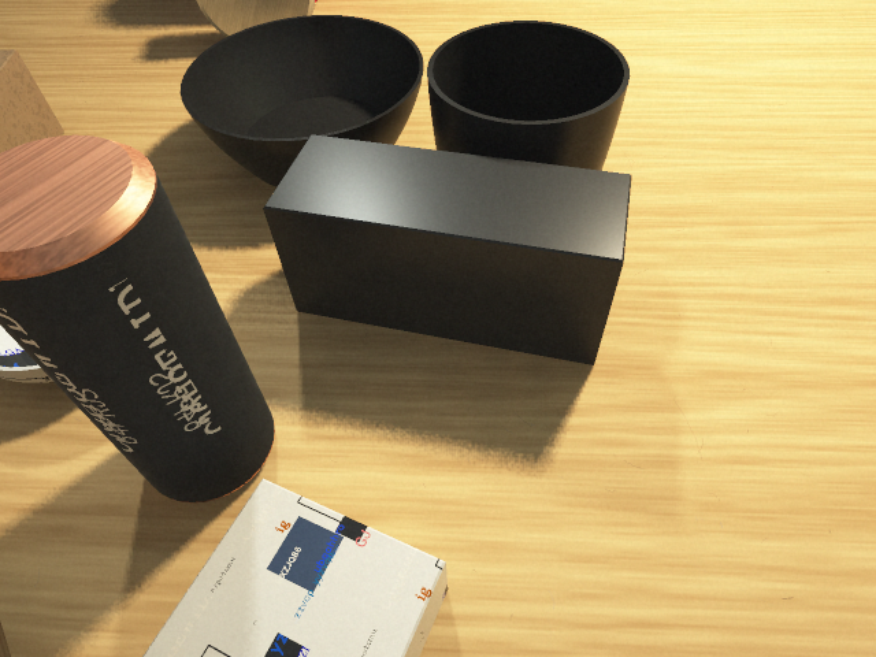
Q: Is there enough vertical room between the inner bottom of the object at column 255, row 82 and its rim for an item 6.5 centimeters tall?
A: No
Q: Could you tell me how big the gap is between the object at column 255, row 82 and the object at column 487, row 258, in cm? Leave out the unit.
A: 2.1
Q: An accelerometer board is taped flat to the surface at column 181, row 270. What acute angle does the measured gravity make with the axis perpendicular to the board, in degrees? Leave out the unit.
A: 90
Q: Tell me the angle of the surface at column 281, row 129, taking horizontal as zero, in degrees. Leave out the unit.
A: 0
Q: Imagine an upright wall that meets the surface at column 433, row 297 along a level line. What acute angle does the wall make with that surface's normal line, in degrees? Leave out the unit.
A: 90
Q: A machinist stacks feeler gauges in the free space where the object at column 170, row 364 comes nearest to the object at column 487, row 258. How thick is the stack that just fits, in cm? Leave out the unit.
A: 5.0
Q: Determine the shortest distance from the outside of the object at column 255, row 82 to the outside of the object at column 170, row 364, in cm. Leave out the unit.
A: 11.7
